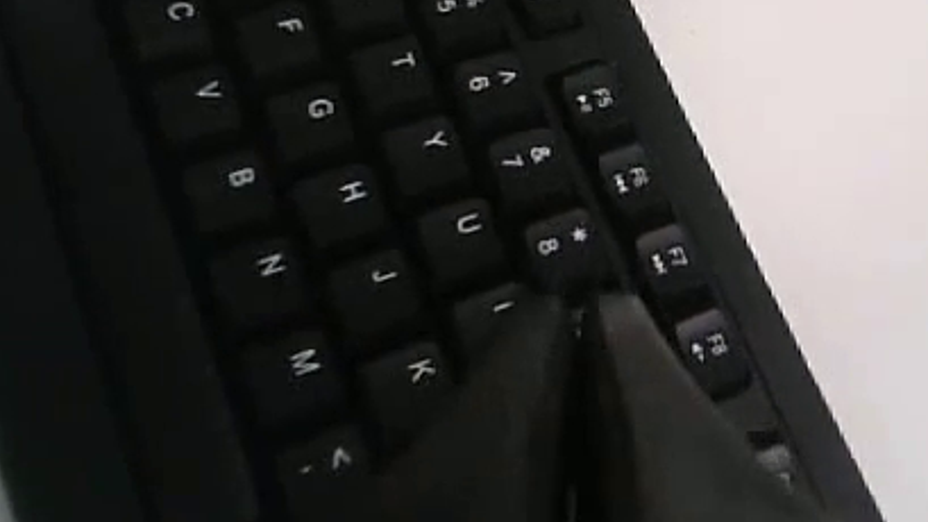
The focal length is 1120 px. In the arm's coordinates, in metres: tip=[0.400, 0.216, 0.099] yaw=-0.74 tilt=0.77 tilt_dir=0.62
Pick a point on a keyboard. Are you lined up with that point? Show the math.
Keyboard: pixel (282, 78)
Where the gripper would land if lowered straight down: (444, 504)
Gap right in the picture ≈ -0.040 m
Gap up in the picture ≈ 0.079 m
Picture right, in the arm's axes = (cos(yaw), sin(yaw)) = (cos(-0.74), sin(-0.74)) = (0.738, -0.674)
Picture up, in the arm's axes = (-sin(yaw), cos(yaw)) = (0.674, 0.738)
Move = gap right × picture right + gap up × picture up = -0.040 × (0.738, -0.674) + 0.079 × (0.674, 0.738) = (0.024, 0.085) m
New position = tip + move = (0.400, 0.216) + (0.024, 0.085) = (0.424, 0.301) m
Distance to move = √(0.024² + 0.085²) = 0.088 m
Lined up (within 0.02 m)? 0.088 ≥ 0.02, so no
